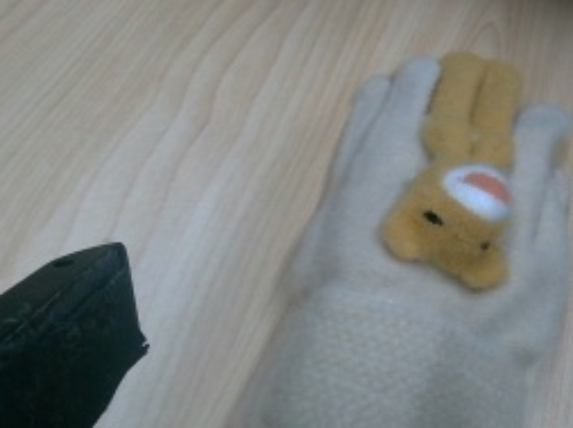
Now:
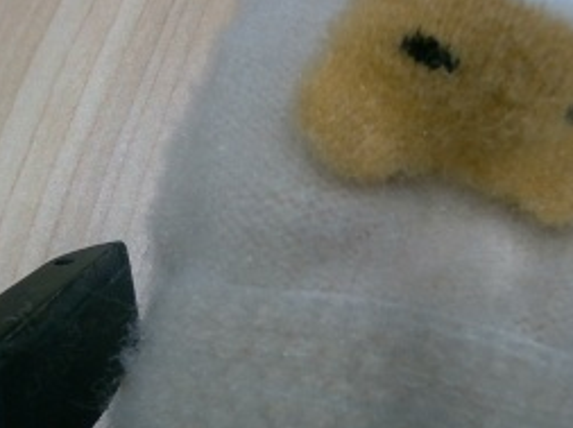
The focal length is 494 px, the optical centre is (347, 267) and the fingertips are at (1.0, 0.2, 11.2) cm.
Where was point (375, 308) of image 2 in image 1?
[405, 306]
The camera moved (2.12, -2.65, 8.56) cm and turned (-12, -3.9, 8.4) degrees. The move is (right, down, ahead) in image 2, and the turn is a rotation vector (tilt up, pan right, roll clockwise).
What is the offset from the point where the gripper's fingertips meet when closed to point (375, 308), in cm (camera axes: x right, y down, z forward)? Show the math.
Match in image 1: (405, 306)
Lens distortion: small
Without the rotation = (405, 306) rotated by (12, 3.9, -8.4) degrees = (437, 191)
Shift in y = 191 - 308 = -117 px
Pixels from centre = 191 - 267 = -76 px
Depth = (focal length * move down - pixels from centre * move ahead) / shift = (494 * (-2.65) - (-76) * 8.56) / (-117) = (-1309.1 - (-650.56)) / (-117) = -658.54 / (-117) = 5.6 cm
Right of the camera = (x - centre x) * depth / focal length = (375 - 347) * 5.6 / 494 = 0.3 cm
Down from the camera = (y - centre y) * depth / focal length = (308 - 267) * 5.6 / 494 = 0.5 cm
Offset = (right, down, depth) - fingertips = (0.3, 0.5, 5.6) - (1.0, 0.2, 11.2) = (-0.7, 0.3, -5.6) cm
Between the fingers? no
